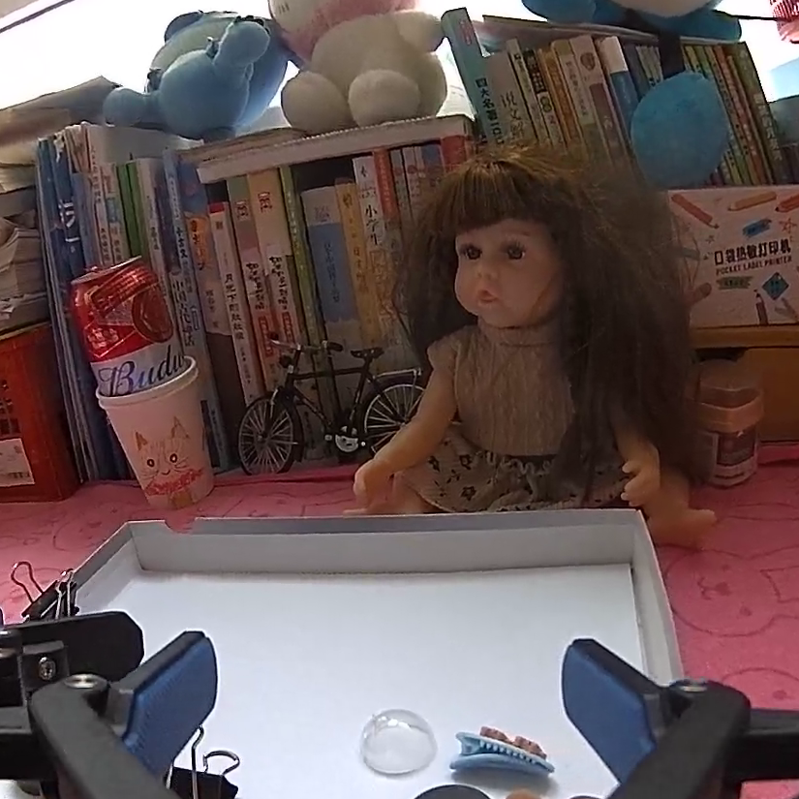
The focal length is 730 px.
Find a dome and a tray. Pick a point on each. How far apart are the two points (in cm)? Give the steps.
Dome: pixel (398, 742), depth ≈ 27.7 cm
Tray: pixel (658, 601), depth ≈ 28.8 cm
Gap in the image plane ≈ 12.2 cm
Depth gap = 28.8 − 27.7 = 1.1 cm
Distance = √(gap in the image plane² + depth gap²) = √(12.2² + 1.1²) = 12.2 cm
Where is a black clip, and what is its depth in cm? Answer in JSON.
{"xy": [202, 790], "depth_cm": 24.5}
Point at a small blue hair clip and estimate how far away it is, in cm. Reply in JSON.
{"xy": [498, 749], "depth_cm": 24.9}
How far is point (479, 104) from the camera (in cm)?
47.1
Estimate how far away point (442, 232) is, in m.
0.403
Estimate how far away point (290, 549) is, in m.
0.408
